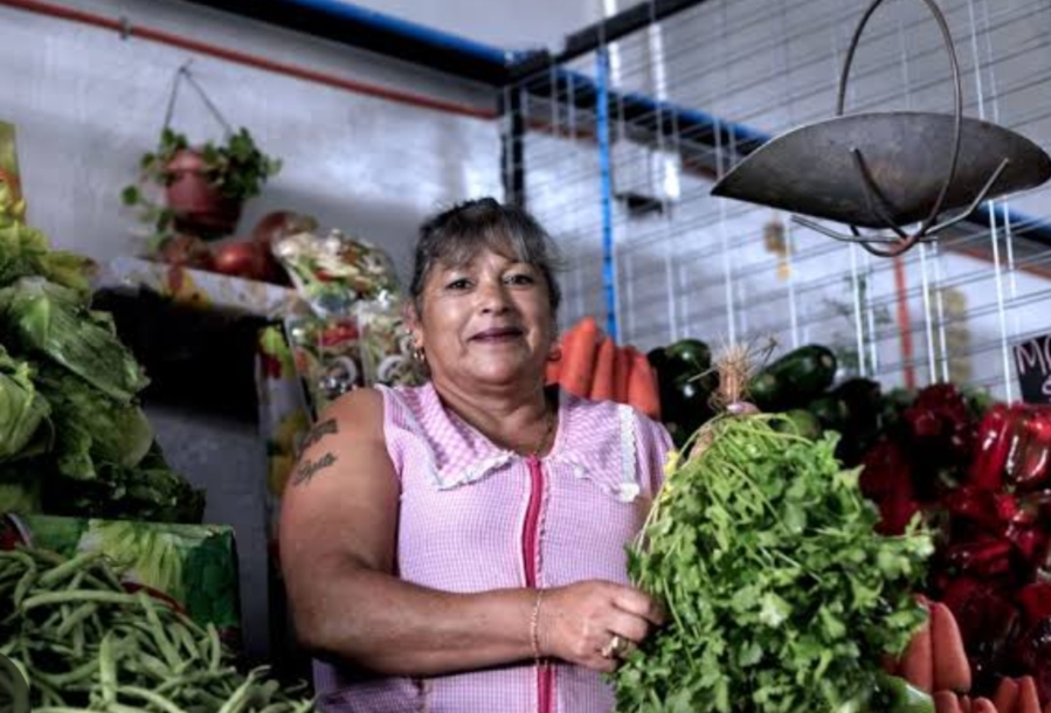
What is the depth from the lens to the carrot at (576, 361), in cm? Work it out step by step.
Edges: (586, 317), (572, 394)
Actual size parallel to the image plane: about 17.4 cm
Size in the image = sqrt((586 - 572)^2 + (394 - 317)^2) = 78 px
Focal length: about 1640 px
Distance = focal length * actual size / size in the image = 1640 * 17.4 / 78 = 365.8 cm
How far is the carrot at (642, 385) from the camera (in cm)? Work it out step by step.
Edges: (644, 354), (644, 412)
Actual size parallel to the image plane: about 13.1 cm
Size in the image = 412 - 354 = 58 px
Distance = focal length * actual size / size in the image = 1640 * 13.1 / 58 = 370.4 cm
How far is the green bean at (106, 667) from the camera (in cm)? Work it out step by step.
Edges: (105, 635), (110, 704)
Actual size parallel to the image plane: about 6.9 cm
Size in the image = sqrt((110 - 105)^2 + (704 - 635)^2) = 69 px
Distance = focal length * actual size / size in the image = 1640 * 6.9 / 69 = 164.0 cm
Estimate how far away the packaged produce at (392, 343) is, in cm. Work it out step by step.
Edges: (383, 290), (409, 385)
Actual size parallel to the image plane: about 21.2 cm
Size in the image = sqrt((409 - 383)^2 + (385 - 290)^2) = 98 px
Distance = focal length * actual size / size in the image = 1640 * 21.2 / 98 = 354.8 cm
